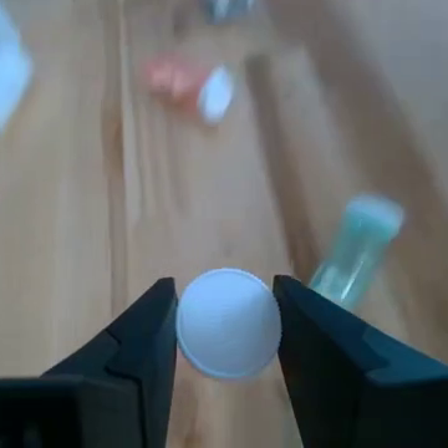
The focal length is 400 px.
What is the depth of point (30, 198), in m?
0.264
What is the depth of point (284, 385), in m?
0.188
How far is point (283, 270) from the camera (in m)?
0.213
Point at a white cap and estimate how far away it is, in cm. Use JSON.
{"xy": [227, 312], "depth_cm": 9.3}
